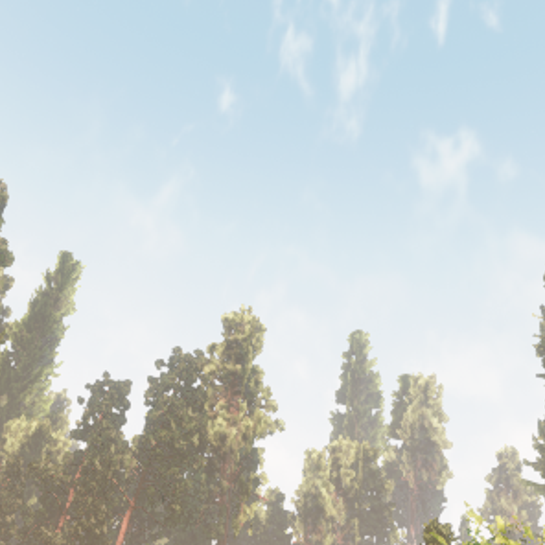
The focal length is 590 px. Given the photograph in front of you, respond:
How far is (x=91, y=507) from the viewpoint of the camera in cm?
7458

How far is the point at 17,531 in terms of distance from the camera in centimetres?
7528

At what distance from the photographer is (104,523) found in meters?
74.1

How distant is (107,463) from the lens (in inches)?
3038

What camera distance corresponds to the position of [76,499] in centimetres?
7620

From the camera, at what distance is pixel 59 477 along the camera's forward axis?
78.1m
